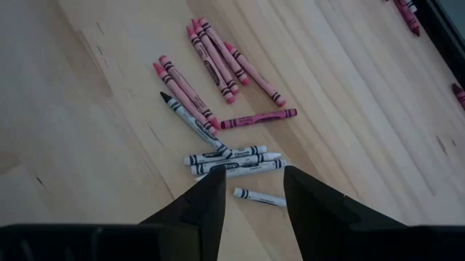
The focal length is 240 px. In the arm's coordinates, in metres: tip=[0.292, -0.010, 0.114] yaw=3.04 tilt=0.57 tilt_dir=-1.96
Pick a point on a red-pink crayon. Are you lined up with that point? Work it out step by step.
Red-pink crayon: pixel (277, 98)
Spot straight below the gripper: (222, 173)
Offset right in the image: about 0.055 m
Offset up in the image: about 0.079 m
Image right, in the arm's axes = (cos(yaw), sin(yaw)) = (cos(3.04), sin(3.04)) = (-0.995, 0.101)
Image up, in the arm's axes = (-sin(yaw), cos(yaw)) = (-0.101, -0.995)
Move = offset right * image right + offset up * image up = 0.055 * (-0.995, 0.101) + 0.079 * (-0.101, -0.995) = (-0.063, -0.073) m
Target = tip + move = (0.292, -0.010) + (-0.063, -0.073) = (0.229, -0.083) m
Length of the move = sqrt((-0.063)^2 + (-0.073)^2) = 0.096 m
Lined up (within 0.02 m)? 0.096 >= 0.02, so no
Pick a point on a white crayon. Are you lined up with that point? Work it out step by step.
White crayon: pixel (236, 162)
Spot straight below the gripper: (222, 173)
Offset right in the image: about 0.012 m
Offset up in the image: about 0.010 m
Image right, in the arm's axes = (cos(yaw), sin(yaw)) = (cos(3.04), sin(3.04)) = (-0.995, 0.101)
Image up, in the arm's axes = (-sin(yaw), cos(yaw)) = (-0.101, -0.995)
Move = offset right * image right + offset up * image up = 0.012 * (-0.995, 0.101) + 0.010 * (-0.101, -0.995) = (-0.013, -0.009) m
Target = tip + move = (0.292, -0.010) + (-0.013, -0.009) = (0.279, -0.019) m
Length of the move = sqrt((-0.013)^2 + (-0.009)^2) = 0.016 m
Lined up (within 0.02 m)? 0.016 < 0.02, so yes
